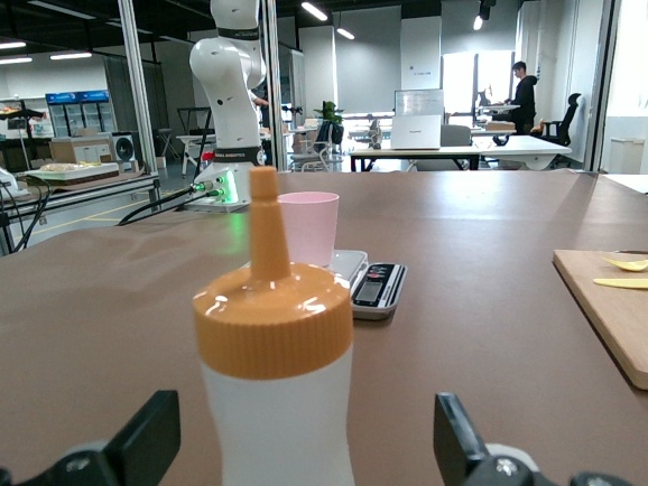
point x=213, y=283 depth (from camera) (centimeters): 15.0
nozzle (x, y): x=269, y=225
